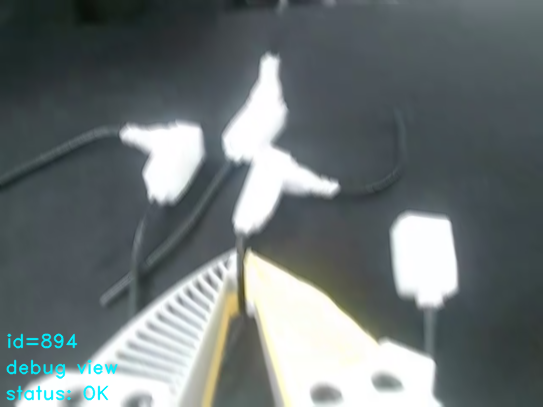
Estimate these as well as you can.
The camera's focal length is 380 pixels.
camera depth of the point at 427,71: 37.3 centimetres
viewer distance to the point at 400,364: 7.7 centimetres
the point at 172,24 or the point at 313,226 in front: The point at 313,226
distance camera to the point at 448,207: 27.7 centimetres
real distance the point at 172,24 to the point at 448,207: 31.4 centimetres
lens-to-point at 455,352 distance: 21.8 centimetres
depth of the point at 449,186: 28.9 centimetres
